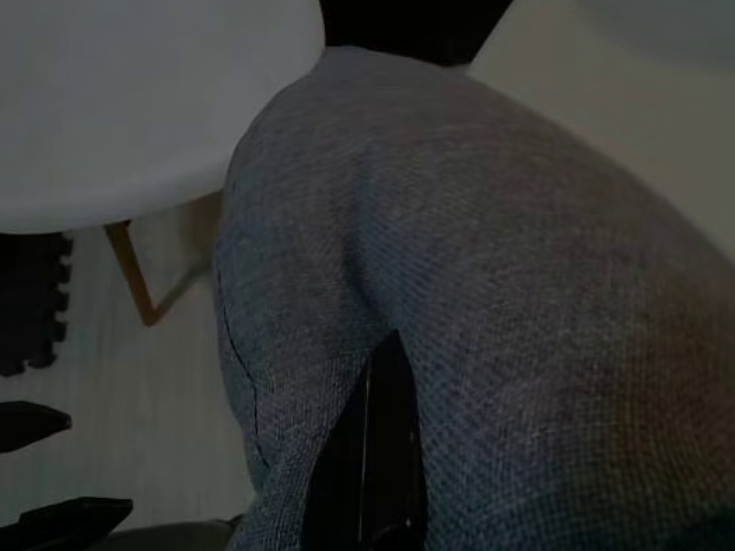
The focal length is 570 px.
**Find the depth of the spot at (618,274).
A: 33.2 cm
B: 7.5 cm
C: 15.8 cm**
B

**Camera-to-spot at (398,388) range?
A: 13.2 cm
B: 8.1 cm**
B

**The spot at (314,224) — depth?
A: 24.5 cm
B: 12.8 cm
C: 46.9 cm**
B

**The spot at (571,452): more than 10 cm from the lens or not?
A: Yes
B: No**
B

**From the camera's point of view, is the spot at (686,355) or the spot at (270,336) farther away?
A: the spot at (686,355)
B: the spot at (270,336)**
B

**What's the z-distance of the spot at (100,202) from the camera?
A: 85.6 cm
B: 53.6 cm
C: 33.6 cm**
B

